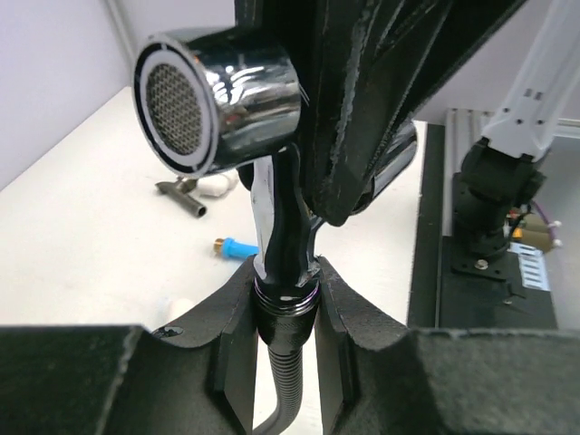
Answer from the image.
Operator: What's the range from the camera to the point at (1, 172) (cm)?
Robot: 61.9 centimetres
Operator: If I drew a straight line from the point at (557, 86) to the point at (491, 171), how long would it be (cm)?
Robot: 10.4 centimetres
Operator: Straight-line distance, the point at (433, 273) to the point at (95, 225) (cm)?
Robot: 50.7 centimetres
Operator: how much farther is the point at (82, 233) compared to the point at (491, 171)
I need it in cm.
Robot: 13.5 centimetres
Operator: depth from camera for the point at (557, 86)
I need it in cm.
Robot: 33.5 centimetres
